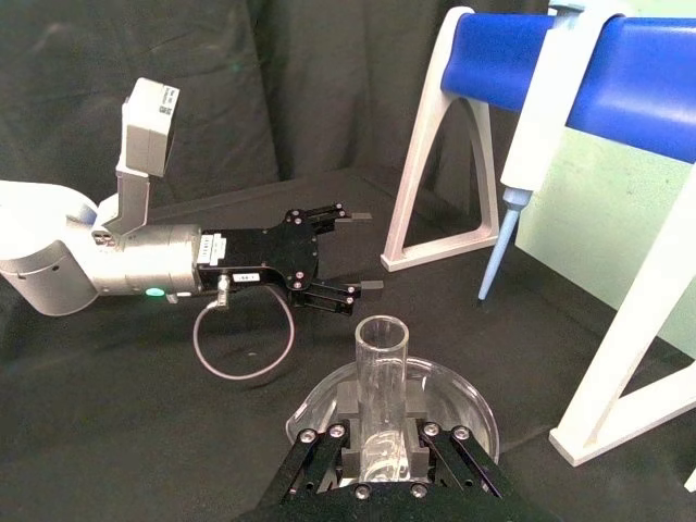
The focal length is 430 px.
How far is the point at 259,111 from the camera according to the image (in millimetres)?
714

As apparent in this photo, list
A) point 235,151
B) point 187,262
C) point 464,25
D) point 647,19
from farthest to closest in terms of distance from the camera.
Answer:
point 235,151 > point 464,25 > point 187,262 > point 647,19

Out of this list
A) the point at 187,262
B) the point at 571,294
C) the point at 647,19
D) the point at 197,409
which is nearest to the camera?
the point at 647,19

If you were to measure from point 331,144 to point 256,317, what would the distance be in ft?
1.469

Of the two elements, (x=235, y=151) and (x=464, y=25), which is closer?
(x=464, y=25)

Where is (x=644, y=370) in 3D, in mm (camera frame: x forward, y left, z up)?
(382, -268, -98)

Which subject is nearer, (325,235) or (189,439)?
(189,439)

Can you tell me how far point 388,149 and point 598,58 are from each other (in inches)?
22.57

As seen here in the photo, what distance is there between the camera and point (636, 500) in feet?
0.936

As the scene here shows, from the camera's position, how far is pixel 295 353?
41.3cm

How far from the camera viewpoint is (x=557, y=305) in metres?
0.462

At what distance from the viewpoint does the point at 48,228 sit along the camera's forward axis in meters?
0.311

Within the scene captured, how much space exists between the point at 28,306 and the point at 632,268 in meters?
0.914

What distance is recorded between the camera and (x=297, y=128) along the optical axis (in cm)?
77.0

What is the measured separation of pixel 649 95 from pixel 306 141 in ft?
1.991

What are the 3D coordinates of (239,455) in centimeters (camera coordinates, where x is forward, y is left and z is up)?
(32.5, 8.2, -14.8)

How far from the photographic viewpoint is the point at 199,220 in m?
0.689

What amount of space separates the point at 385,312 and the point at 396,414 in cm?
32.4

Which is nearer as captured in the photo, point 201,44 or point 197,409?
point 197,409

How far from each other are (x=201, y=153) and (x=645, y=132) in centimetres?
63.2

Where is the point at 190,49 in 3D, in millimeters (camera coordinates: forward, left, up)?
(629, 231, 315)

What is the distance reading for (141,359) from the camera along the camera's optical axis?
0.417 metres

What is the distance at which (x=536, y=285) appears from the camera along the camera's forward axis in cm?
49.3
